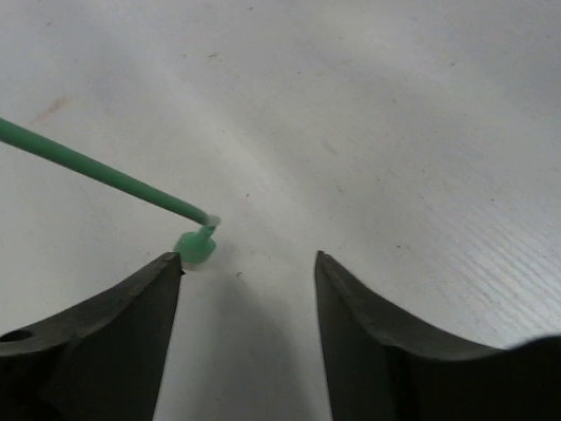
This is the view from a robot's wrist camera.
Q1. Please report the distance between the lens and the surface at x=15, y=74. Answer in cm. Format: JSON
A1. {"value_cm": 28.0}

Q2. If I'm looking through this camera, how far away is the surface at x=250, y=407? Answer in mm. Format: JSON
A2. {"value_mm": 162}

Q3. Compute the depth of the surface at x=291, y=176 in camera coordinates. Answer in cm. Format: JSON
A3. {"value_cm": 20.9}

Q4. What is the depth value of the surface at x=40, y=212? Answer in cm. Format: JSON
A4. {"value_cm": 22.2}

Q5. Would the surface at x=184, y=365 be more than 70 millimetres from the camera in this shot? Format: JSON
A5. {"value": true}

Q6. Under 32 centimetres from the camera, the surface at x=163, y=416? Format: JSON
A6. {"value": true}

